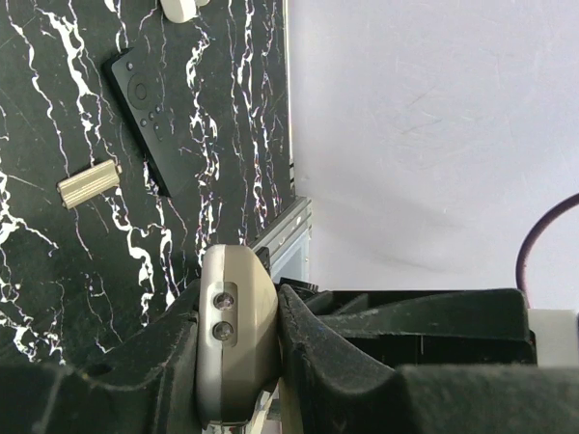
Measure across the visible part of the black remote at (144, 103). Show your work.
Physical size ≈ 15.3 cm
Edge pixels: (122, 53), (182, 187)
Size in the image = √((182 − 122)² + (187 − 53)²) = 147 px
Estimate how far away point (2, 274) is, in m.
0.308
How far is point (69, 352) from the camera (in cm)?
37.8
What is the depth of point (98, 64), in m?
0.352
